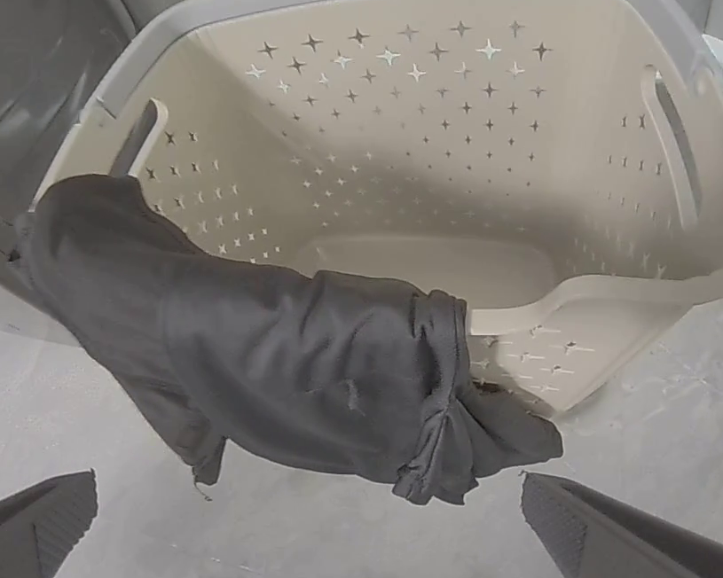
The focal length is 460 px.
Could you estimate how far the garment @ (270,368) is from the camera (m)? around 0.215 m
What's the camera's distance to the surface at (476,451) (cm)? around 28.9 cm
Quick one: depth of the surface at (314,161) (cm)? around 48.7 cm
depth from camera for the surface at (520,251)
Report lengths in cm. around 53.6 cm
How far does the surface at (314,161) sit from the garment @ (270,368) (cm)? around 32.4 cm
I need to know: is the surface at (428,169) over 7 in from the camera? yes
